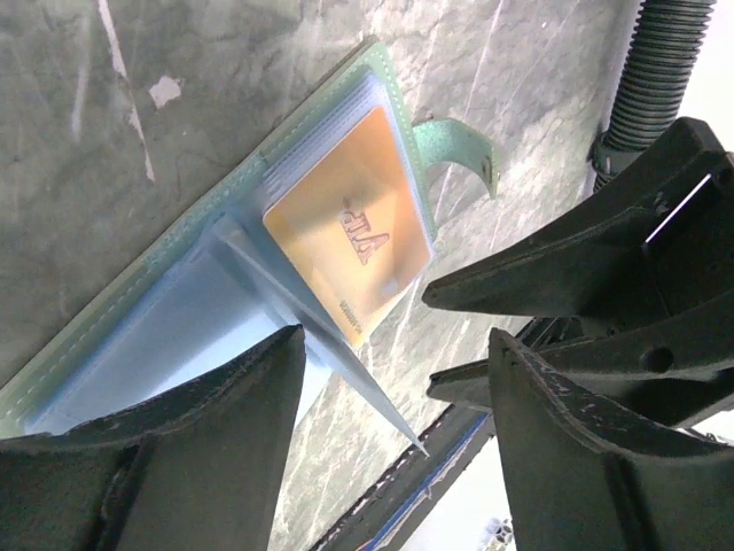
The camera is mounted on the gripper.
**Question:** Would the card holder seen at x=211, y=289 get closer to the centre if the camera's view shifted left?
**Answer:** yes

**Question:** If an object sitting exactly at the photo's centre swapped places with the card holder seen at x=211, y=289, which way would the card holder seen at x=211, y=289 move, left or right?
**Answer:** right

